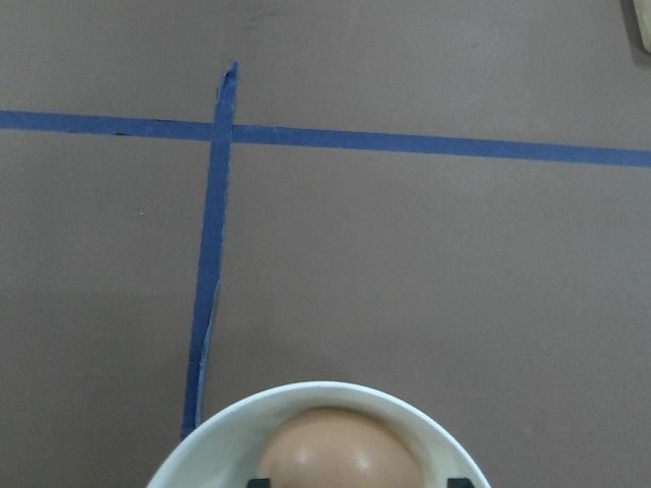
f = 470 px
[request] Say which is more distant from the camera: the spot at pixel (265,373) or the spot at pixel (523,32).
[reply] the spot at pixel (523,32)
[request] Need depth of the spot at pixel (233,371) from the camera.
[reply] 20.0 cm
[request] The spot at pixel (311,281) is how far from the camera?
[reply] 21.5 cm
